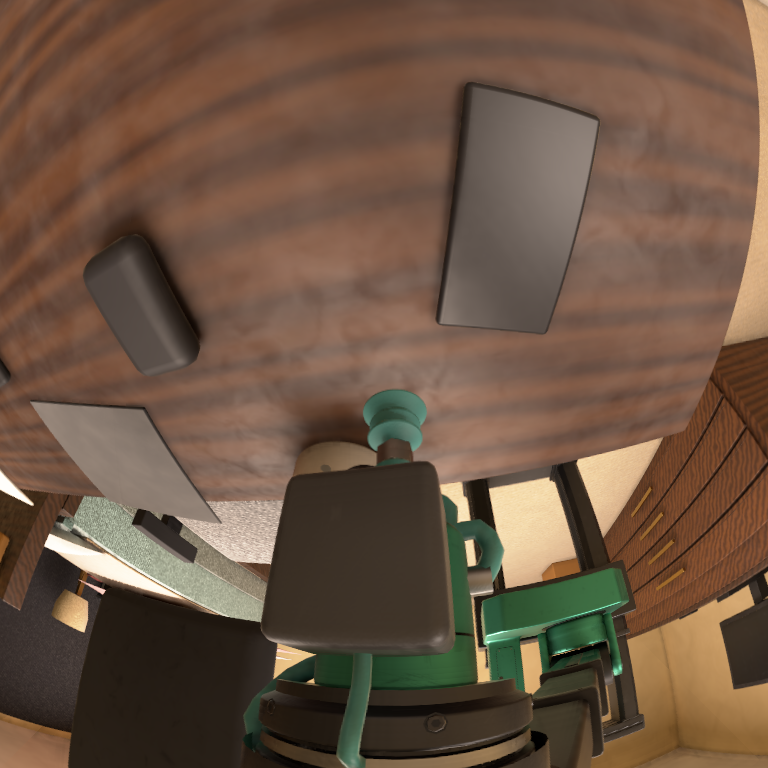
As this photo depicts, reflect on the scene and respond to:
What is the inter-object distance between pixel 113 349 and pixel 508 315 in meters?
0.299

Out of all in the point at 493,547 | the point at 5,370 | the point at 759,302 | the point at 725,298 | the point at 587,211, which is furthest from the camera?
the point at 759,302

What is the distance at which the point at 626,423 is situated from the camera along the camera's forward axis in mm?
270

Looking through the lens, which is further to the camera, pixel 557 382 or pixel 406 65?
pixel 557 382

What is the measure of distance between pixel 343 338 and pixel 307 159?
0.366 ft

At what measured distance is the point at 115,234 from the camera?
0.163 meters

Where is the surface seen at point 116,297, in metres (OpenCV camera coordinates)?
(-0.165, -0.053, 0.164)

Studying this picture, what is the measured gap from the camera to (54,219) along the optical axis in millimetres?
147

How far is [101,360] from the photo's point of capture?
0.756 ft

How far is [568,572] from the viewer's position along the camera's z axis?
8.178 feet

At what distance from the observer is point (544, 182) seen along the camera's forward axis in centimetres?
14.2

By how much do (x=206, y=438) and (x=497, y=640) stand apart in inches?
32.32

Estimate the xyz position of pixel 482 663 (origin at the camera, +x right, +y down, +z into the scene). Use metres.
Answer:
(1.126, 3.194, 2.931)

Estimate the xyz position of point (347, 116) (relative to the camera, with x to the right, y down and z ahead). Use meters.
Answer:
(-0.018, -0.130, 0.132)

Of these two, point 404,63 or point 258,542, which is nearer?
point 404,63

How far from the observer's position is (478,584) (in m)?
0.076

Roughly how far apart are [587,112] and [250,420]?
1.028ft

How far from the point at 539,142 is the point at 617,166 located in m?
0.055

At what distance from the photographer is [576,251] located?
17.3 cm

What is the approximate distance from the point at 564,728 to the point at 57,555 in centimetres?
432.0

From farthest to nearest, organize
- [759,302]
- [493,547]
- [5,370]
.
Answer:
[759,302], [5,370], [493,547]

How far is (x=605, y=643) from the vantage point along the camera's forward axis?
497 mm
